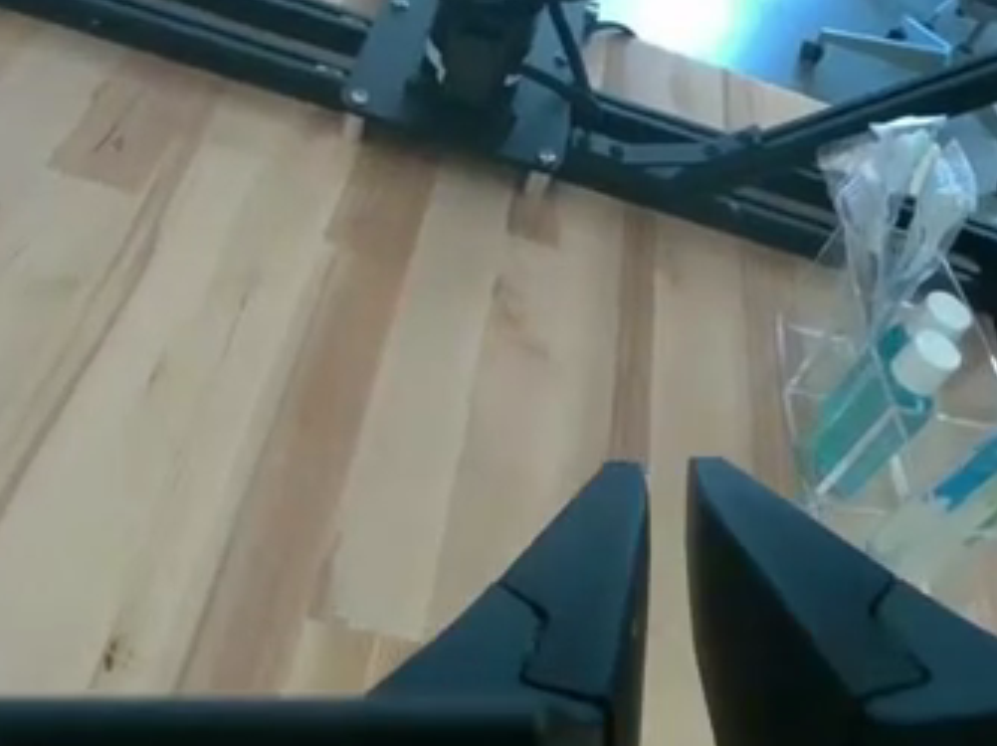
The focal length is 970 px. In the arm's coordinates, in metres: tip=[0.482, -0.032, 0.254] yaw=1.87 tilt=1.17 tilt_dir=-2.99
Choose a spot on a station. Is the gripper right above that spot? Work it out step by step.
Station: at (876, 392)
Spot straight below the gripper: below the picture
Error right in the picture ≈ 0.188 m
Error up in the picture ≈ 0.228 m
Picture right, in the arm's axes = (cos(yaw), sin(yaw)) = (cos(1.87), sin(1.87)) = (-0.295, 0.956)
Picture up, in the arm's axes = (-sin(yaw), cos(yaw)) = (-0.956, -0.295)
Move = error right * picture right + error up * picture up = 0.188 * (-0.295, 0.956) + 0.228 * (-0.956, -0.295) = (-0.273, 0.112) m
Target = tip + move = (0.482, -0.032) + (-0.273, 0.112) = (0.209, 0.080) m
Distance to move = sqrt((-0.273)^2 + 0.112^2) = 0.295 m
Lined up (within 0.02 m)? 0.295 >= 0.02, so no
